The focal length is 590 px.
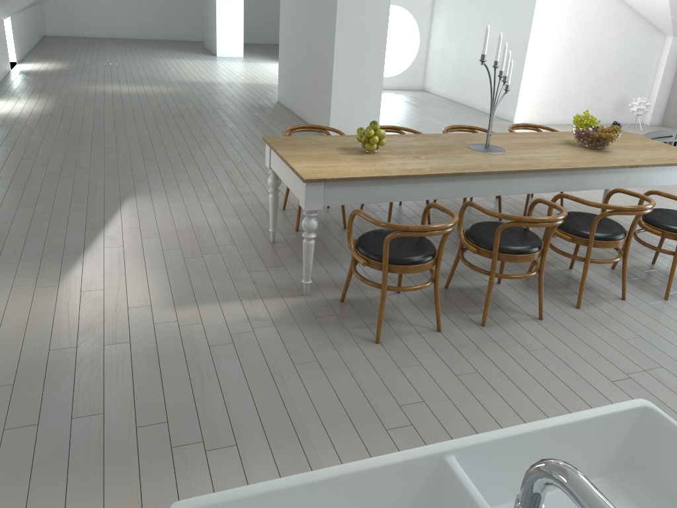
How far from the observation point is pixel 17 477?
224cm

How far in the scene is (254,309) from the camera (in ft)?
11.5

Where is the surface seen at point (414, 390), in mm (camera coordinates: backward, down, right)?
(-2901, 763, 375)

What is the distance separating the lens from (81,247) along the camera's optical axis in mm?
4153

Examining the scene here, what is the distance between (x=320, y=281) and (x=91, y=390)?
1623mm

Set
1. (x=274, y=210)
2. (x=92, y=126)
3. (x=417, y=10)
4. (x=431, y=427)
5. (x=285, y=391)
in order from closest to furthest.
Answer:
(x=431, y=427), (x=285, y=391), (x=274, y=210), (x=92, y=126), (x=417, y=10)

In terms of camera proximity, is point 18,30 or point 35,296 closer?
point 35,296

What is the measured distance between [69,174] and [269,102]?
474cm

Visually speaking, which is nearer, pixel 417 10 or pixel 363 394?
pixel 363 394

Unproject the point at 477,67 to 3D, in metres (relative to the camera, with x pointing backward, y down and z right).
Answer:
(-10.45, -3.01, 2.48)

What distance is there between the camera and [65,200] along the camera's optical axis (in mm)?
4980

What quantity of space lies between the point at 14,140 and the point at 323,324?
5.04 m

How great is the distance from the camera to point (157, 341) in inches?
124

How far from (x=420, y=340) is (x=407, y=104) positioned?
25.8ft

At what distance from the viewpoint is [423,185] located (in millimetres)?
3671

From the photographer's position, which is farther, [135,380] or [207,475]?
[135,380]

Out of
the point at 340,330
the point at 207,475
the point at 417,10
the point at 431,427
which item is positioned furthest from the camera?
the point at 417,10

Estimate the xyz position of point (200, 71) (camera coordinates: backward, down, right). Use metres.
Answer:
(-12.69, -3.58, -2.98)

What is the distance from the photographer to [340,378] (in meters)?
2.95

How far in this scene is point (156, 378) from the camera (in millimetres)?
2857

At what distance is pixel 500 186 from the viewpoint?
3883mm

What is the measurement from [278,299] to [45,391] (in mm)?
1400

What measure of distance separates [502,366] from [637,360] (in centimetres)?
81
